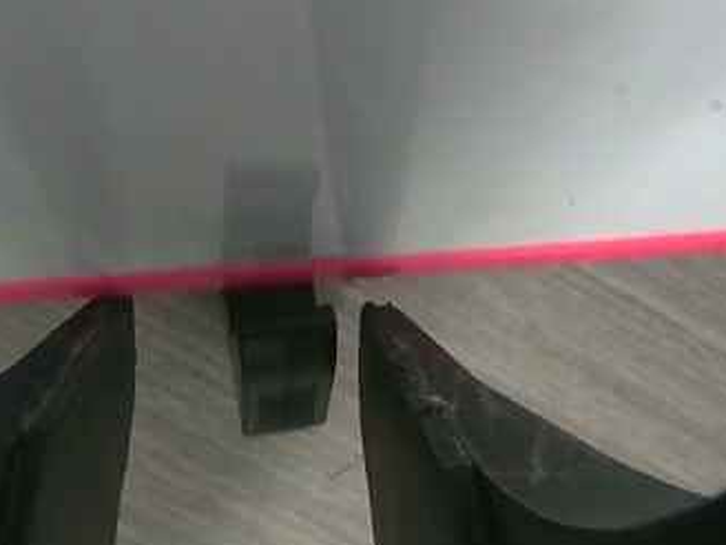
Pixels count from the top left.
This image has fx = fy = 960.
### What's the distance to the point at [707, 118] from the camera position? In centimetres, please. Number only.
12.4

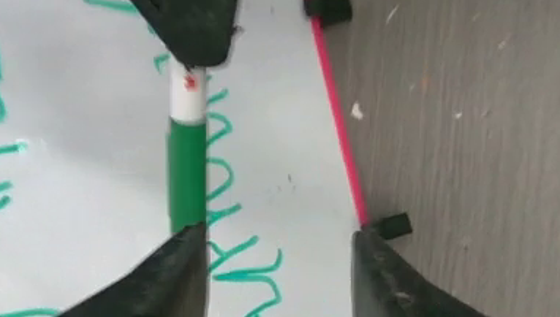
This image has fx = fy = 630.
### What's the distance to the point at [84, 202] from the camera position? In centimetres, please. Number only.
29.6

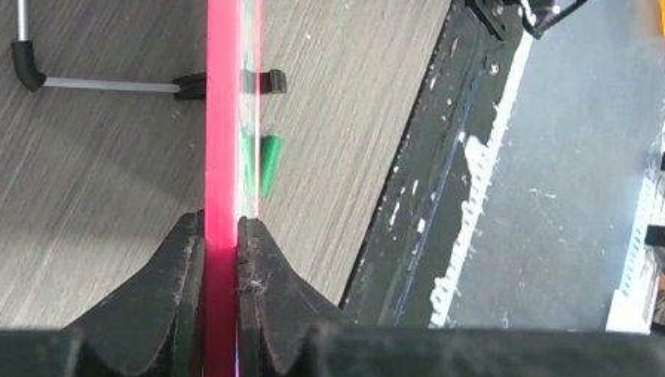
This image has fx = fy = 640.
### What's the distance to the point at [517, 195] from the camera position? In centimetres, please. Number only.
67.6

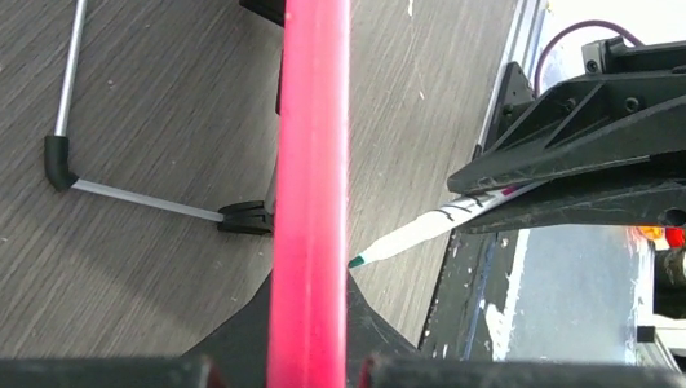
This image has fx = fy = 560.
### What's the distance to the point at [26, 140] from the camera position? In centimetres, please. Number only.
24.8

